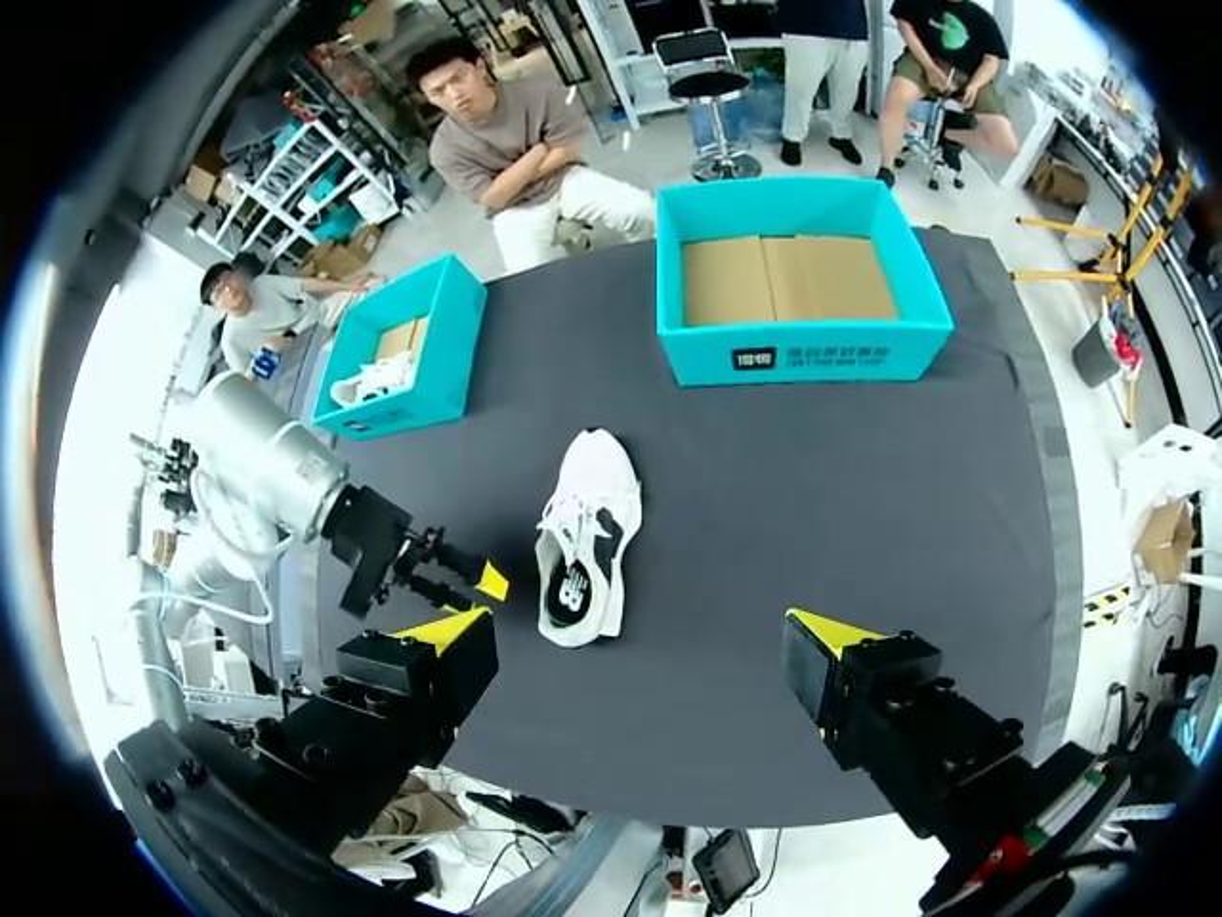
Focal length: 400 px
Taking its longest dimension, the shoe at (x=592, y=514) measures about 11.1 in.
